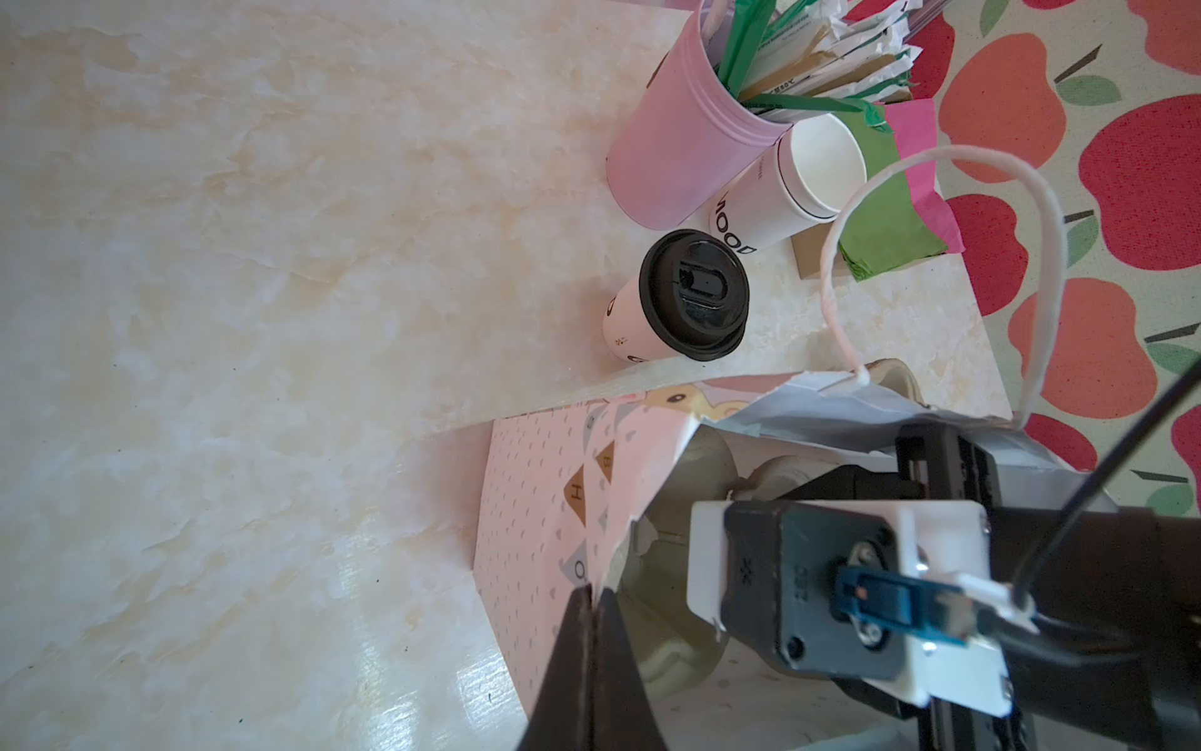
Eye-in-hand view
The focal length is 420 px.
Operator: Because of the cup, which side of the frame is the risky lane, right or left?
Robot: Right
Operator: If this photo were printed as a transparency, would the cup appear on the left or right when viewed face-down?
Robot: Left
